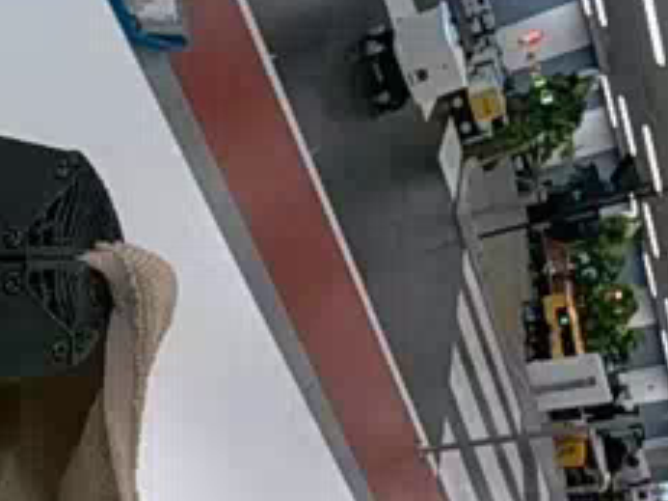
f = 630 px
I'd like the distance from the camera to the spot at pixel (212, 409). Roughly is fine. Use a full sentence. The spot at pixel (212, 409) is at a depth of 0.6 meters.
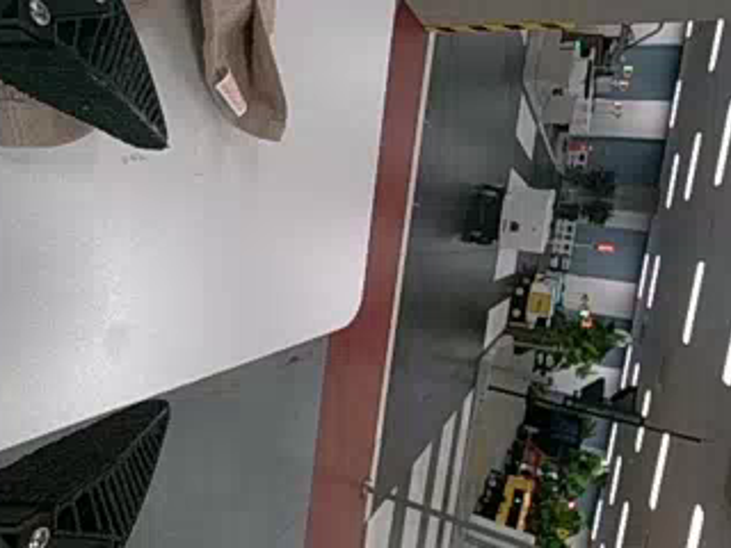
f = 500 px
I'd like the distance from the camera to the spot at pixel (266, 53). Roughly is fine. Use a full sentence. The spot at pixel (266, 53) is at a depth of 0.3 meters.
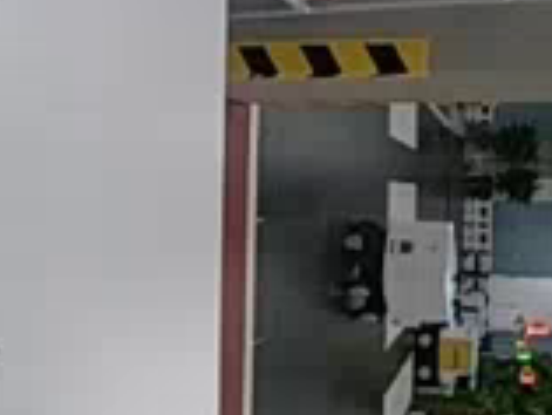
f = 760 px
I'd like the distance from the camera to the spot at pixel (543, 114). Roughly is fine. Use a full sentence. The spot at pixel (543, 114) is at a depth of 11.4 meters.
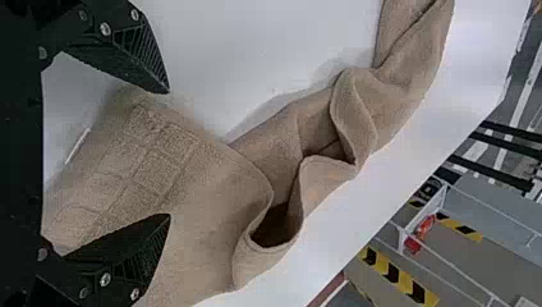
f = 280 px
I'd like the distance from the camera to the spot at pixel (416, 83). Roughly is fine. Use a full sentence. The spot at pixel (416, 83) is at a depth of 0.4 meters.
